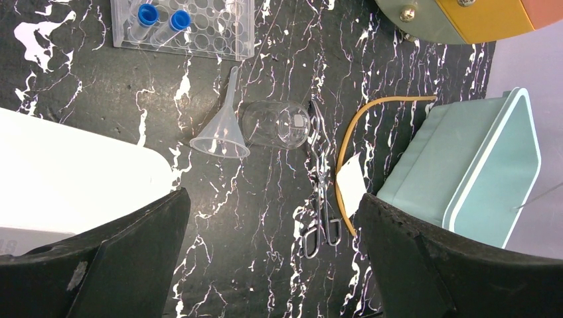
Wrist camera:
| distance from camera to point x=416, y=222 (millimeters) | 102 |
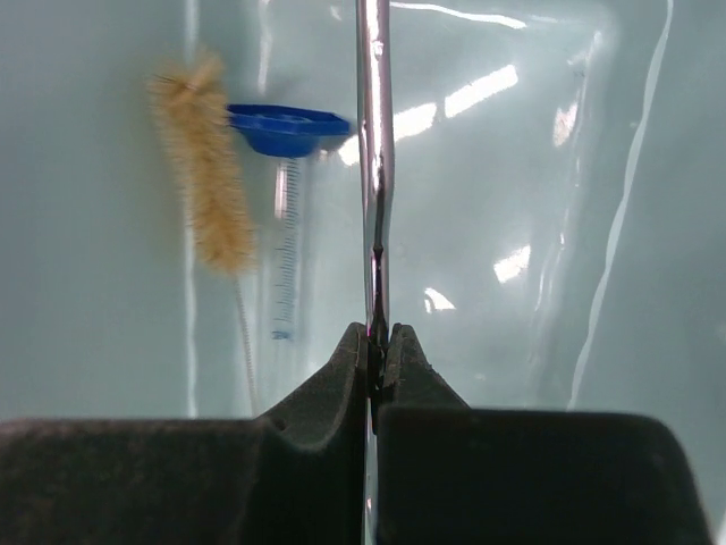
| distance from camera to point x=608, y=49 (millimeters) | 202 |
